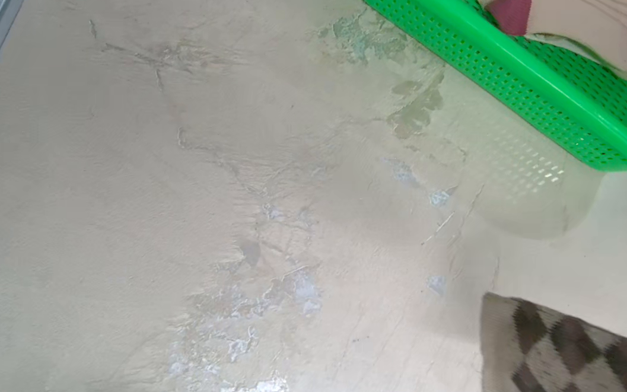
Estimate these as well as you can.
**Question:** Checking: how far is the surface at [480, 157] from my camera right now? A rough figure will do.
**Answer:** The depth is 13 in.

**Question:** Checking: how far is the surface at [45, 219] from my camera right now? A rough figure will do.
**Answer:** The depth is 13 in.

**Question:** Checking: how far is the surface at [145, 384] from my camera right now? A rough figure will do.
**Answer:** The depth is 12 in.

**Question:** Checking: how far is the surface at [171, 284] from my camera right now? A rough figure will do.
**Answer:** The depth is 12 in.

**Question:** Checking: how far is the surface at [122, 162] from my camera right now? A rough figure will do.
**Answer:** The depth is 13 in.

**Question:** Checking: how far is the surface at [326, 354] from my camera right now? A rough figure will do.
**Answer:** The depth is 12 in.

